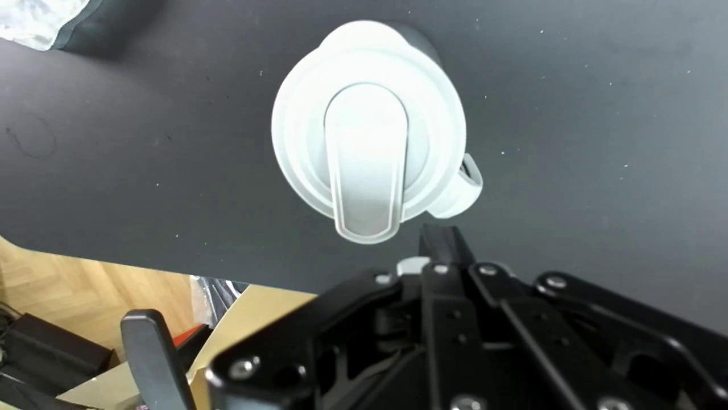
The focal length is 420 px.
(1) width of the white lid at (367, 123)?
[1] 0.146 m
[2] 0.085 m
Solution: [2] 0.085 m
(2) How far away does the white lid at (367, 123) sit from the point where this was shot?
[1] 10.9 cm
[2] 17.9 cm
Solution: [2] 17.9 cm
